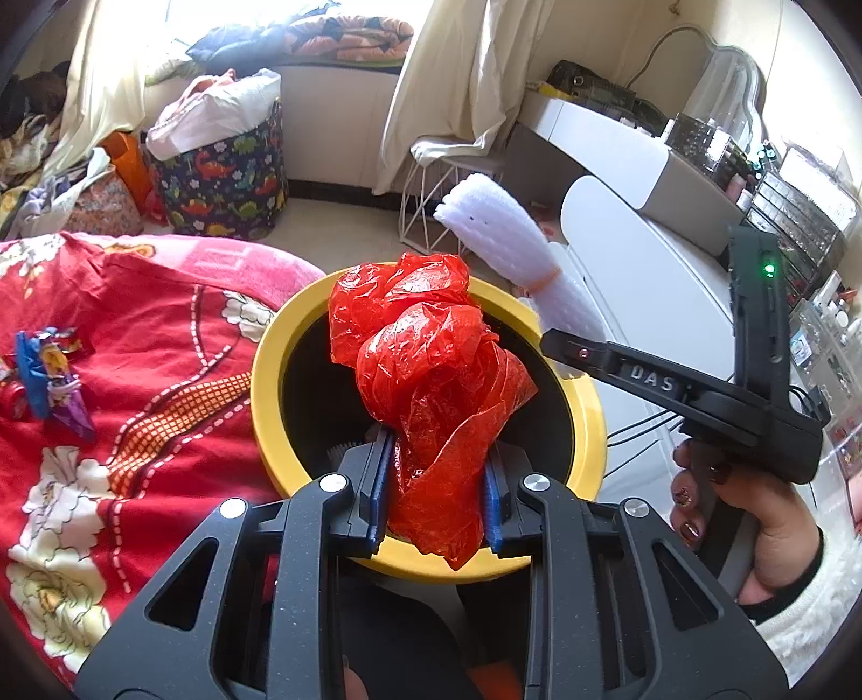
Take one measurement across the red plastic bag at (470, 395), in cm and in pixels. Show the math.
True span ≈ 4.9 cm
Edges: (386, 424), (528, 376)
Span in the image = √((528 - 386)² + (424 - 376)²) = 150 px
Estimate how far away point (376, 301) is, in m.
0.12
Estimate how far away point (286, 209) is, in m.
1.28
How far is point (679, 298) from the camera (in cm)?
38.8
